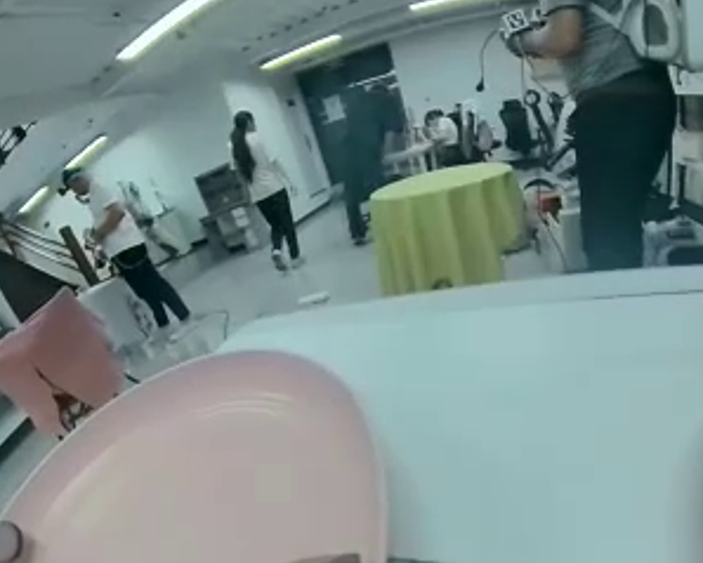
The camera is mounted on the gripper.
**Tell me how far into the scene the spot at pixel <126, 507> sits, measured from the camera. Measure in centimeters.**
14.2 cm

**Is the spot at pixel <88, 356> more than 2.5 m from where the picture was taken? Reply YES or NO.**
NO

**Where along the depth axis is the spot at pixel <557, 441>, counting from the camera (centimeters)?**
14.4 cm

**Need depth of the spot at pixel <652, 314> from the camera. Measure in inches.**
8.3 in

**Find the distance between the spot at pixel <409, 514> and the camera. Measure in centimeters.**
13.3 cm

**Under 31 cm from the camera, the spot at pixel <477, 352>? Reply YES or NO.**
YES

